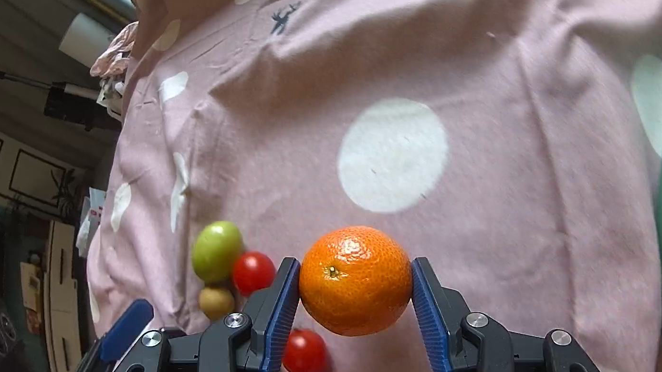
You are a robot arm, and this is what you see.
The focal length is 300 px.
Q1. From where the camera stands, is the pink cloth at [454, 59] or the orange closer? Answer in a sentence.
A1. Checking the pink cloth at [454, 59] against the orange, the one with less depth is the orange.

Q2. would the orange be more than 10cm across
Return a boolean.
A2. False

